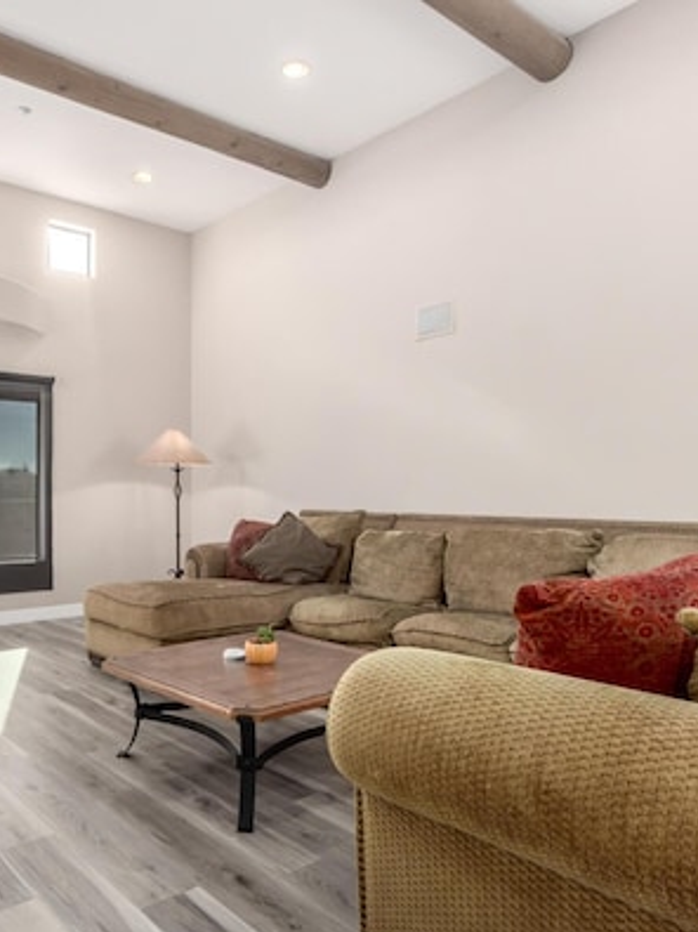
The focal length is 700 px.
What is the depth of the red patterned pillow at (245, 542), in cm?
437.7
